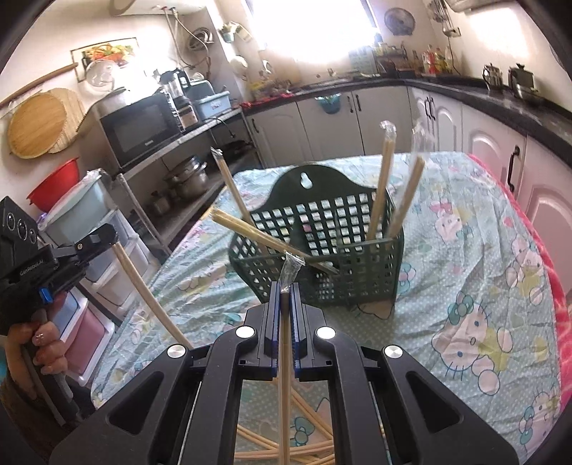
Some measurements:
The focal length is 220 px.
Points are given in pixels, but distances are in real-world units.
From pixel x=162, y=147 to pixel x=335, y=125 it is 1.182 m.
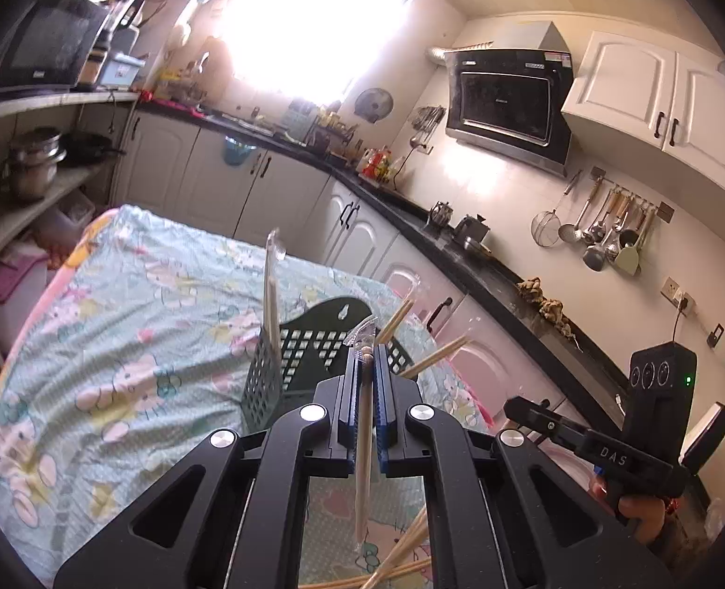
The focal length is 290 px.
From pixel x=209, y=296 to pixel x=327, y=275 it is 0.333 m.
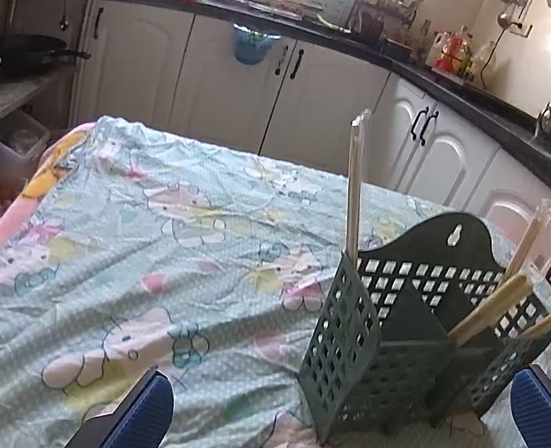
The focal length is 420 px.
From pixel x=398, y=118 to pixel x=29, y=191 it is 1.346 m.
